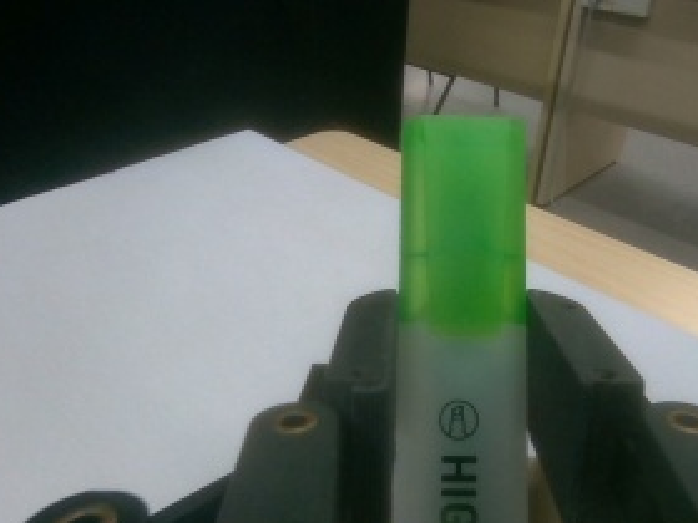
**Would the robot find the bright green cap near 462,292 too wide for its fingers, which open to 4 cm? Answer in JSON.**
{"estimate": false}

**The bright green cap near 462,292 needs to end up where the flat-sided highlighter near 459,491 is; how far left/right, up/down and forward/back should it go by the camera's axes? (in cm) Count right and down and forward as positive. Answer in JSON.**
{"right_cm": -0.1, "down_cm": 3.0, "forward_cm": -0.8}

